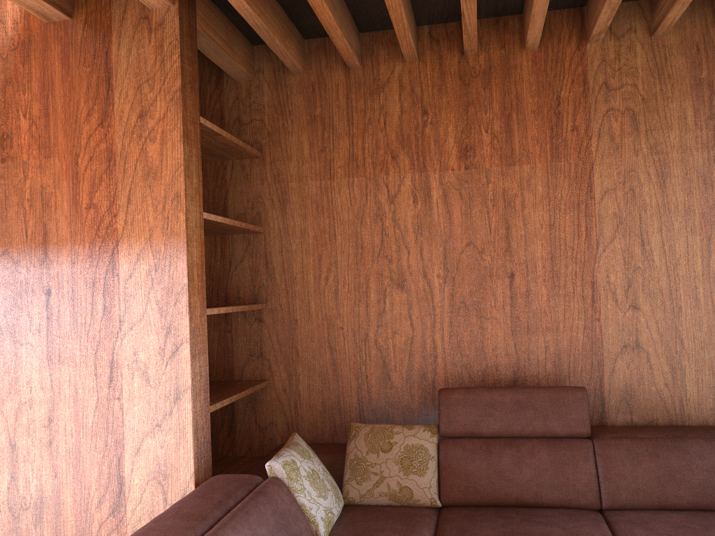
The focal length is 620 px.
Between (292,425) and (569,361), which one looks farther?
(292,425)

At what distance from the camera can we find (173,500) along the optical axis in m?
2.26

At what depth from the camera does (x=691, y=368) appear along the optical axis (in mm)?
2730

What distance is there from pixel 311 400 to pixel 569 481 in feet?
4.07

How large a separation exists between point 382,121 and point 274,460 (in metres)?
1.65

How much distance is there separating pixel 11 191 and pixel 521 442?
2.28 m

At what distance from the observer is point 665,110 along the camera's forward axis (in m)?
2.77

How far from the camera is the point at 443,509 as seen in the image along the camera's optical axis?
8.24ft

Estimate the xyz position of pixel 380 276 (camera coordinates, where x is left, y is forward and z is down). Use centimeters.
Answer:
(-6, 299, 2)

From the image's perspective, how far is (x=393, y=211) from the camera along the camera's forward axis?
2.98 meters

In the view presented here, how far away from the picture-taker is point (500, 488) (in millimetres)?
2498

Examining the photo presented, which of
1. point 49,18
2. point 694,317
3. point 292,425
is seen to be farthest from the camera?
point 292,425

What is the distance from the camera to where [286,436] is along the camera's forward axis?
3.06m

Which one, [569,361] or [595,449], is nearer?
[595,449]

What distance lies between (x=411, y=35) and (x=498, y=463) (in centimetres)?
186

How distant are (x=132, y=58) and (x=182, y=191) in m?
0.55

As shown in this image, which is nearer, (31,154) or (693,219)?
(31,154)

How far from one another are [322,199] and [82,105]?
1.14 m

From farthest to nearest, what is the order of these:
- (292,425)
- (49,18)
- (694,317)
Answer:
(292,425) → (694,317) → (49,18)

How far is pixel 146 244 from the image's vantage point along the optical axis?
2298 millimetres

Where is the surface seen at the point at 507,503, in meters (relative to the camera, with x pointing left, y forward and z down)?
(-0.56, 2.48, 0.93)

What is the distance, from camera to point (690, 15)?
9.06 ft

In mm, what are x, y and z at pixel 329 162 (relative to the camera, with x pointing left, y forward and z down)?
(189, 3047, -538)
